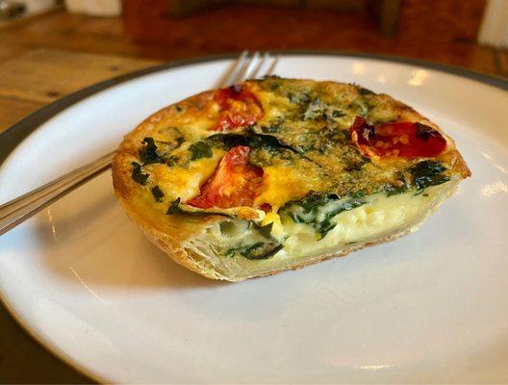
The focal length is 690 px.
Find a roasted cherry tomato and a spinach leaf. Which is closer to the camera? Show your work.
Roasted cherry tomato: at (396, 140), depth: about 27.4 cm
Spinach leaf: at (319, 211), depth: about 24.5 cm
Depths: 24.5 < 27.4
Closer to the camera: spinach leaf
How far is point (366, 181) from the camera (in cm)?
25.2
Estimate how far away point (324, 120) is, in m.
0.283
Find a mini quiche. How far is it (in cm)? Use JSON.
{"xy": [280, 175], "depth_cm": 25.1}
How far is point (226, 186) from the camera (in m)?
0.250
